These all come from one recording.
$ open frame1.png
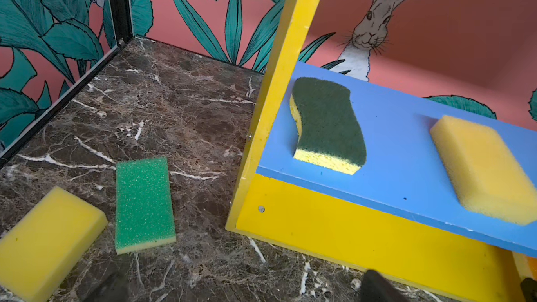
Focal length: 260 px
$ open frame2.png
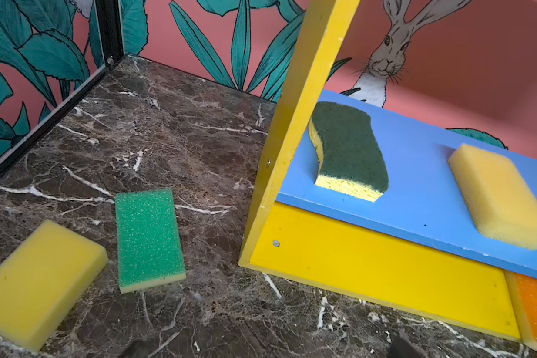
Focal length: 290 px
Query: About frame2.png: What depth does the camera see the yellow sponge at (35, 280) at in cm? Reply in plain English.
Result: That's 27.7 centimeters.
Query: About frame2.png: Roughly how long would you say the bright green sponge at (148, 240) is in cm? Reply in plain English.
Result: It's about 11.5 centimeters long.
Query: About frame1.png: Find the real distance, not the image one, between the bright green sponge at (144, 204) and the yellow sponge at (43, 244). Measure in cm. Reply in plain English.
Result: Around 10.7 centimeters, point to point.
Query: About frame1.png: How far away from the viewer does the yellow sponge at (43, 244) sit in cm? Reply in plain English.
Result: Around 28.0 centimeters.
